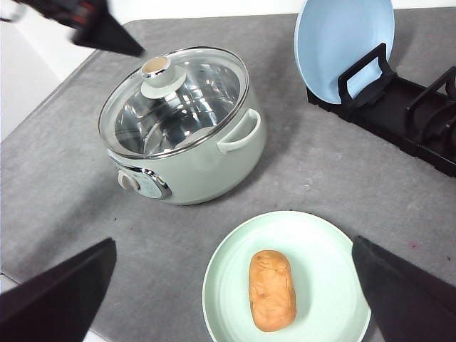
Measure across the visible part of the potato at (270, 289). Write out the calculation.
Real size ≈ 5.1 cm
Edges: (249, 293), (293, 286)
Apparent size = √((293 − 249)² + (293 − 286)²) = 45 px
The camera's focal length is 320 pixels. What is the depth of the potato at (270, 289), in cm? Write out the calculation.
Distance = focal length × real size ÷ apparent size = 320 × 5.1 ÷ 45 = 36.3 cm
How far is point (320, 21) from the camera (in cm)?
49.6
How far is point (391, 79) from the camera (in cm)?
54.2
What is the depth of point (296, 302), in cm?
36.5
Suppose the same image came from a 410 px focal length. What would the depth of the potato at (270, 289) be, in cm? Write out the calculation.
Distance = focal length × real size ÷ apparent size = 410 × 5.1 ÷ 45 = 46.5 cm
